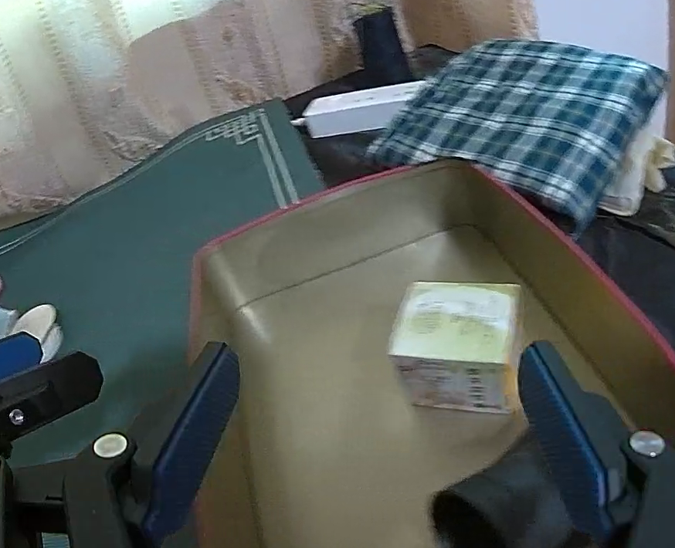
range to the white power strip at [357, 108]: 18.3 inches
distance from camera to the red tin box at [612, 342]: 7.2 inches
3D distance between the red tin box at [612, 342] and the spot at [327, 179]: 11.7 inches
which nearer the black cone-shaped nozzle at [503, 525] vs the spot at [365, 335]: The black cone-shaped nozzle at [503, 525]
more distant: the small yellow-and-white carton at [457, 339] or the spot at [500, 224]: The spot at [500, 224]
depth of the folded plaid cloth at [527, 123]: 10.9 inches
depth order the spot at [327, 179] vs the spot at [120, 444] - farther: The spot at [327, 179]
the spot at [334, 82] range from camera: 23.8 inches
